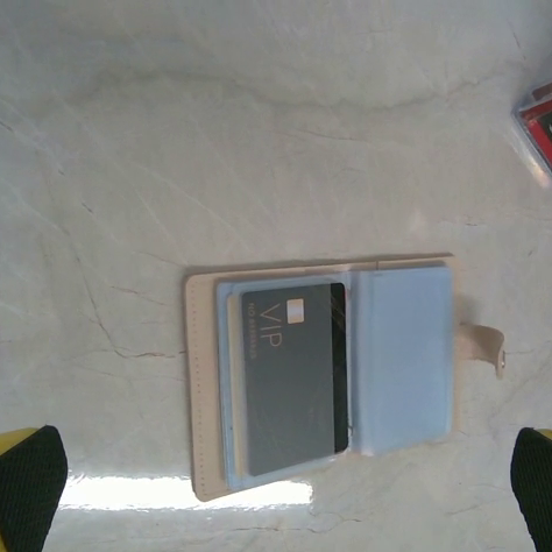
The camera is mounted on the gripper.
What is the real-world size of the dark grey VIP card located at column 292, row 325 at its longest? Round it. 8 centimetres
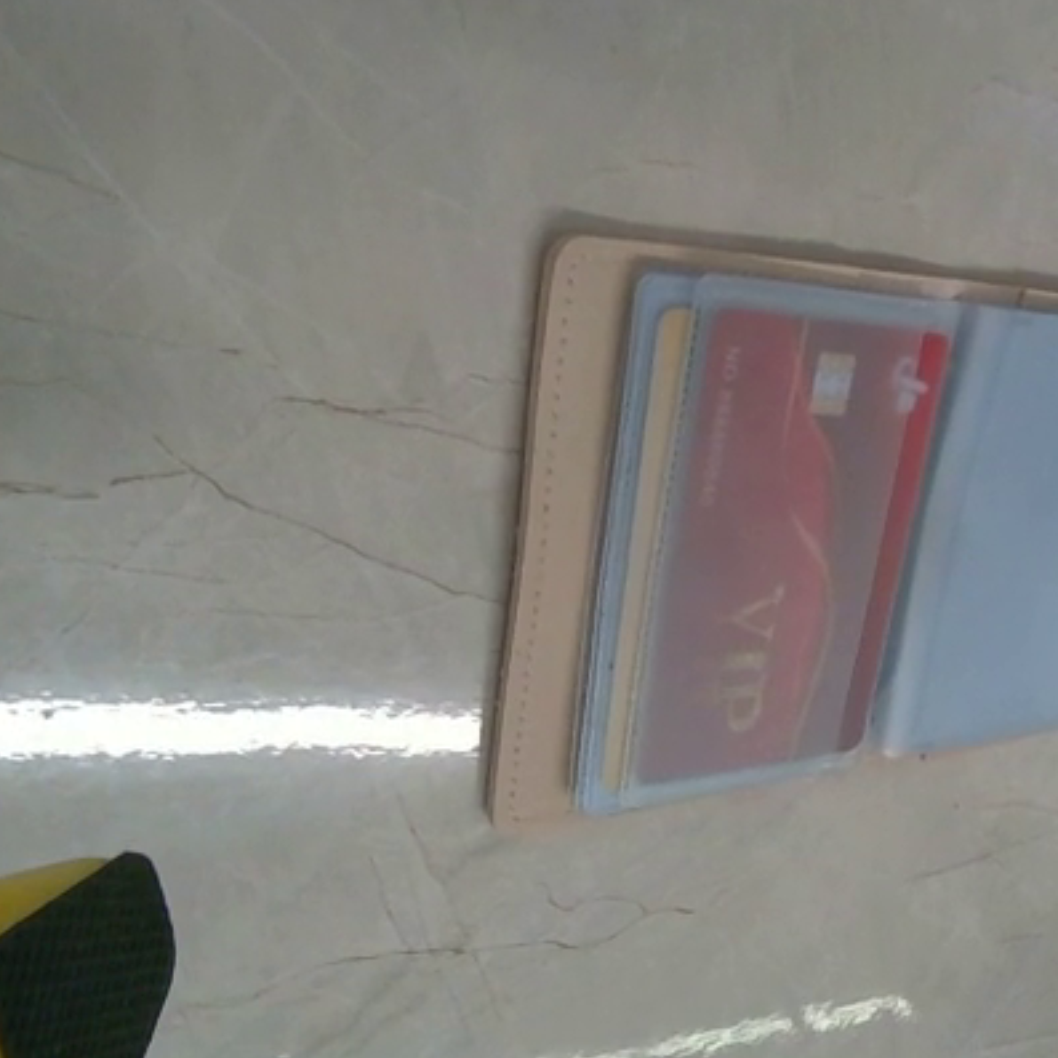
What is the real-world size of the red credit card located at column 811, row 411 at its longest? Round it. 8 centimetres
